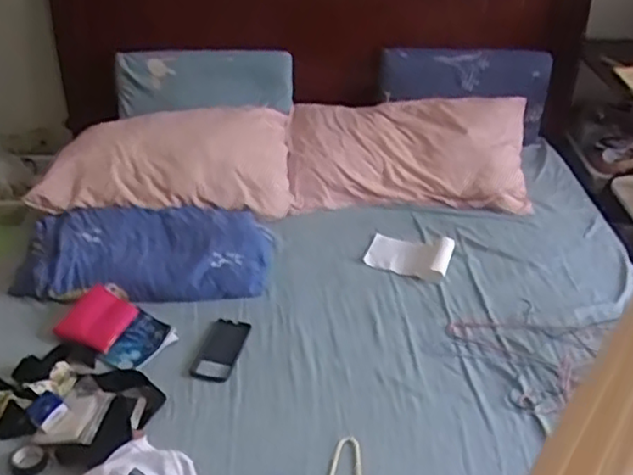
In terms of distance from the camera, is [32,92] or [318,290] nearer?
[318,290]

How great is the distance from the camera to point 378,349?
1.365 m

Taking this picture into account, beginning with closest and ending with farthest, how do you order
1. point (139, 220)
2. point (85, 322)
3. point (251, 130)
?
point (85, 322) < point (139, 220) < point (251, 130)

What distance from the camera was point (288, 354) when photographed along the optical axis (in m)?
1.367

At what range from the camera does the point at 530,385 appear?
1283 mm

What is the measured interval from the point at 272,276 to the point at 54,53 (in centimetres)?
106.5

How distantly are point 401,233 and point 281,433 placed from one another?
27.19 inches

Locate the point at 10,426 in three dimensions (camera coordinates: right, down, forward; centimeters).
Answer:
(-53.8, 33.2, 119.0)

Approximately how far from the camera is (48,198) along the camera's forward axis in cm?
166.1

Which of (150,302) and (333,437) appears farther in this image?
(150,302)

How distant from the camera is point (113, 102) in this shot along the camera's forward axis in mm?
1999

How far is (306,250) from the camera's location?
1639 mm

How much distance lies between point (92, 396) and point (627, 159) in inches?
63.59

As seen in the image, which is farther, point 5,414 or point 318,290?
point 318,290

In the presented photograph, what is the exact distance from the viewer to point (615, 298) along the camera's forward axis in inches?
58.61

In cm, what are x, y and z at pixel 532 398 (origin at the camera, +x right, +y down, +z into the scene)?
(40.2, 29.9, 125.8)

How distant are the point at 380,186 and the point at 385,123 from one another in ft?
0.744

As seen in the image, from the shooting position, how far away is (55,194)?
5.436ft

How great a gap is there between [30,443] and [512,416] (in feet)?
2.789

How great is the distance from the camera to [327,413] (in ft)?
4.084

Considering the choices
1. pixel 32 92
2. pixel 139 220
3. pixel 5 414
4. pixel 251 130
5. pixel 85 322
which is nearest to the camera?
pixel 5 414

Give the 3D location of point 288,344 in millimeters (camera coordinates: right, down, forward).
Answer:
(-57, 220, 1387)

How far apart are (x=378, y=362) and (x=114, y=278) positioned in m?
0.626
